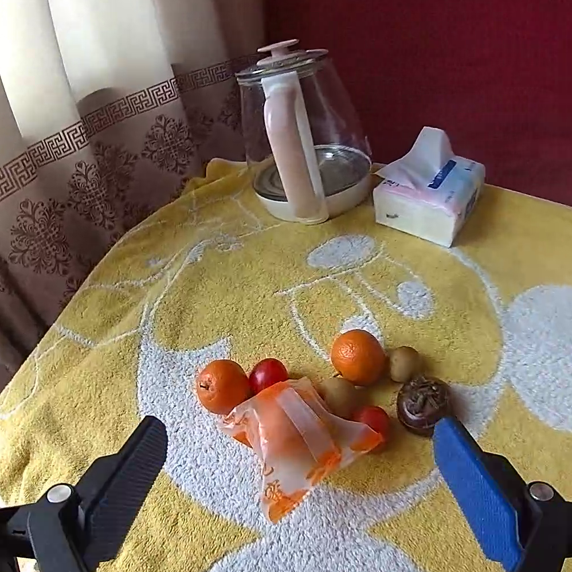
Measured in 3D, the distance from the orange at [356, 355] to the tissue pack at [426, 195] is 0.192 m.
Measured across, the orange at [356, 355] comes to 0.040 m.
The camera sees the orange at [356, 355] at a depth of 0.230 m.
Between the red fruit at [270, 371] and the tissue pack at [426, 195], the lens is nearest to the red fruit.
